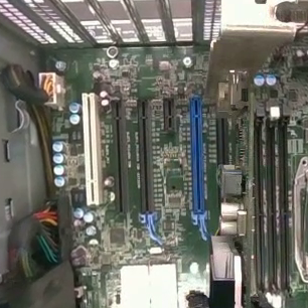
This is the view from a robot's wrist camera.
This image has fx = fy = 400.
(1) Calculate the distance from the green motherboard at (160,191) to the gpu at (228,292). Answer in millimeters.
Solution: 192 millimeters
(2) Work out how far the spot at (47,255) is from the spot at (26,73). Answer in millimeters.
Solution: 135 millimeters
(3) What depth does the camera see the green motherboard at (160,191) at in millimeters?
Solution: 320 millimeters
